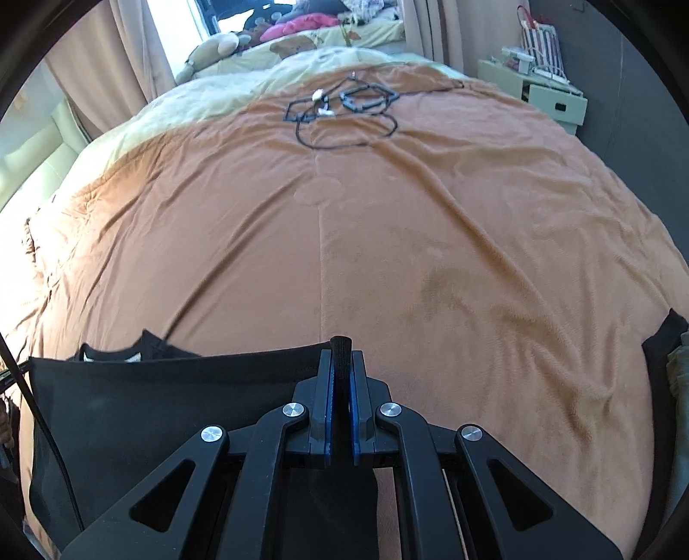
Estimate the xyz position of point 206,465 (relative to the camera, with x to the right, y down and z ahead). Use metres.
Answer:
(-0.035, 0.044, 0.054)

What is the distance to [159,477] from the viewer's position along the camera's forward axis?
4.6 centimetres

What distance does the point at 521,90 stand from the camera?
699 mm

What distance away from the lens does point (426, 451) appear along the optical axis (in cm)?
6.1

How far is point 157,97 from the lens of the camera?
82.3cm

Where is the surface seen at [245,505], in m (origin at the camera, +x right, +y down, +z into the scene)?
(-0.020, 0.045, 0.043)

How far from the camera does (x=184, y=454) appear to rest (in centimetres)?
5.6

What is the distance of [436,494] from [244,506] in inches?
1.63

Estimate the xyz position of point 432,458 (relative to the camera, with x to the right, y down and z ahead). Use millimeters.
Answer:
(23, 42, 58)

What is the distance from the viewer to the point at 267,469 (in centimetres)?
5.5

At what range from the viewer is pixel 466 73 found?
35.34 inches

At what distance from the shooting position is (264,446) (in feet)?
0.206

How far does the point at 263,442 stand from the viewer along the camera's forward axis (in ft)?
0.211
